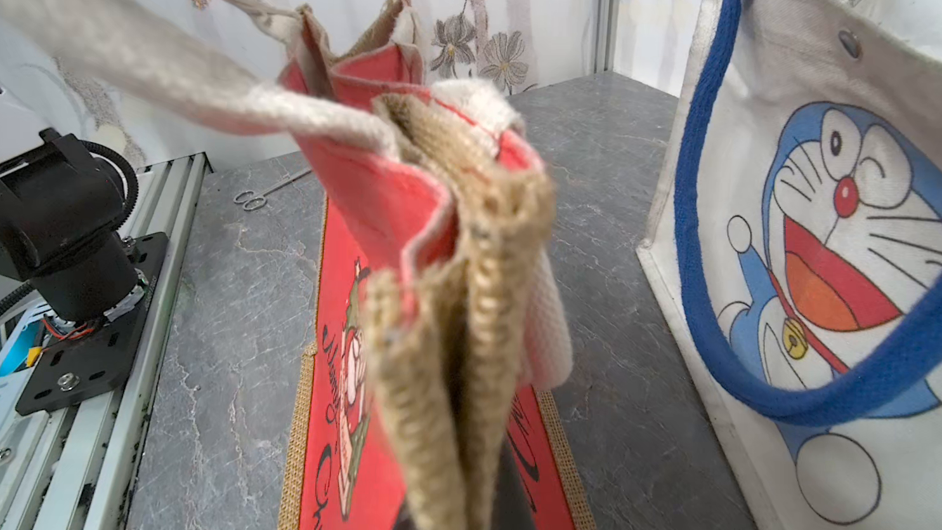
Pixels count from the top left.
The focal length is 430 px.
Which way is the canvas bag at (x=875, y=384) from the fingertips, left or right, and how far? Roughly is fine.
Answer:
It comes to 13 cm right.
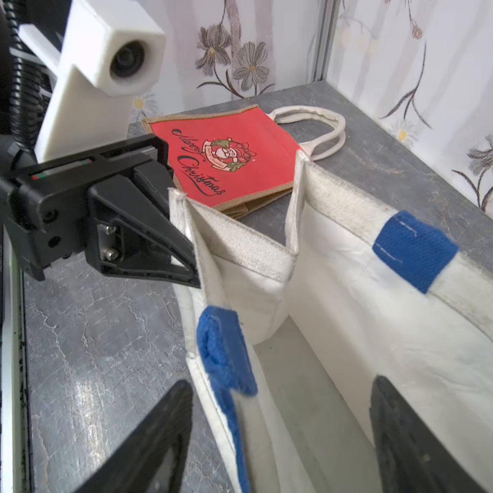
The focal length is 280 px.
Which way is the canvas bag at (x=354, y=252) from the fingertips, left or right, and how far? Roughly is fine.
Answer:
It comes to 5 cm right.
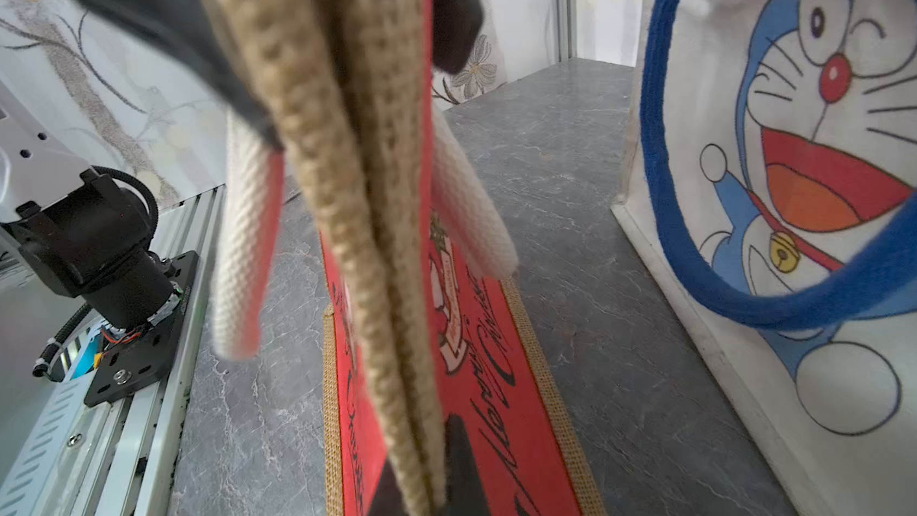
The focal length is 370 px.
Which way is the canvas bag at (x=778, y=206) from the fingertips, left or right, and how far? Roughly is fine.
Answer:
It comes to 17 cm right.
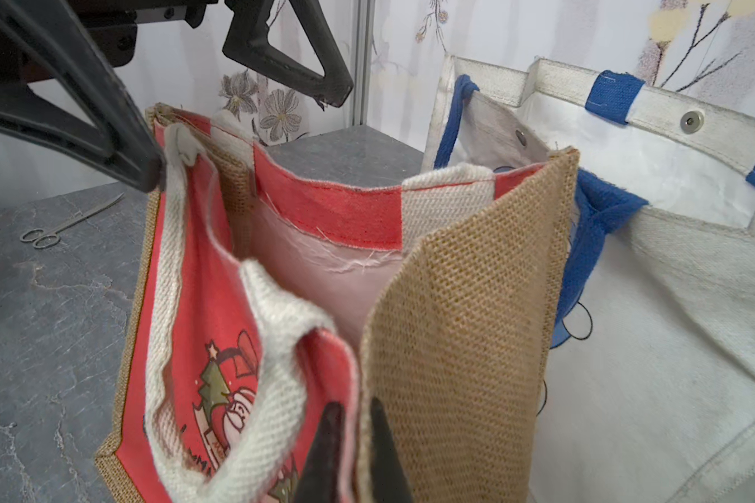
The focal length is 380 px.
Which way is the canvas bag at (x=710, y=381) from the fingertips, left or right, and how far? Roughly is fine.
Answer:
It comes to 16 cm right.
